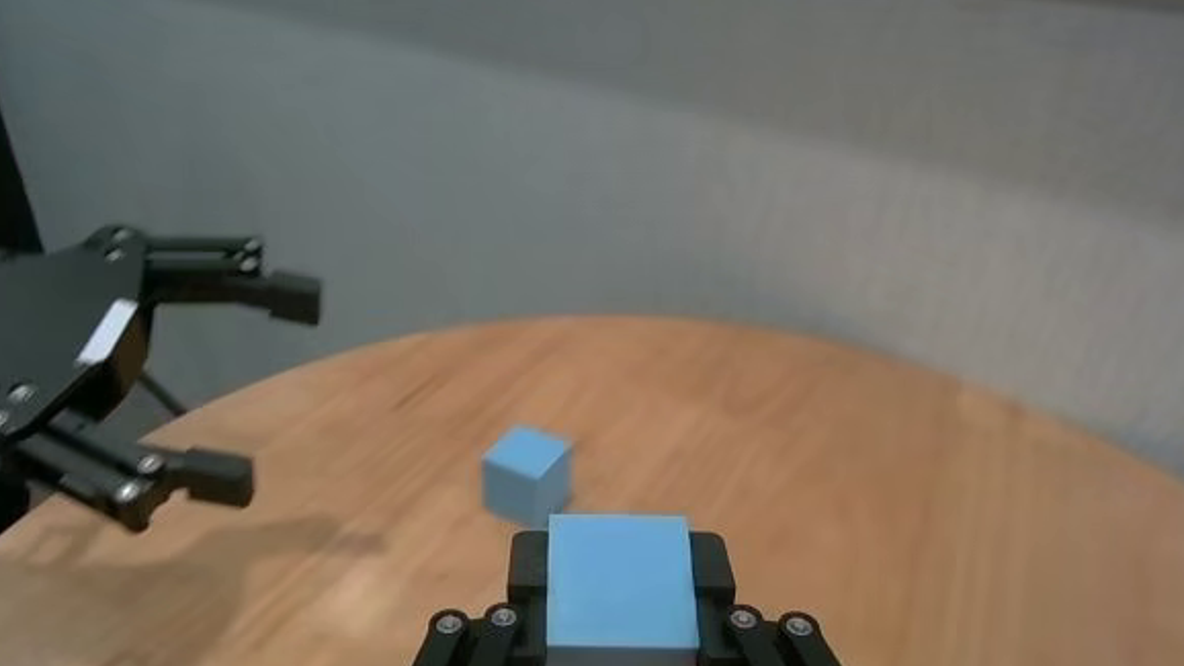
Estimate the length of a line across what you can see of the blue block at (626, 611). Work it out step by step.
Actual size: about 2.7 cm
Edges: (547, 610), (694, 612)
Apparent size = sqrt((694 - 547)^2 + (612 - 610)^2) = 147 px
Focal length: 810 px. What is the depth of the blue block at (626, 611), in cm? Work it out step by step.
Depth = focal length * actual size / apparent size = 810 * 2.7 / 147 = 14.9 cm
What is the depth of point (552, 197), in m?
0.671
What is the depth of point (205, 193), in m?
1.174
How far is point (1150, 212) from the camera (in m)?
0.384
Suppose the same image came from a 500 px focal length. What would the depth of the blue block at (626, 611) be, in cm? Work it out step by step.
Depth = focal length * actual size / apparent size = 500 * 2.7 / 147 = 9.2 cm
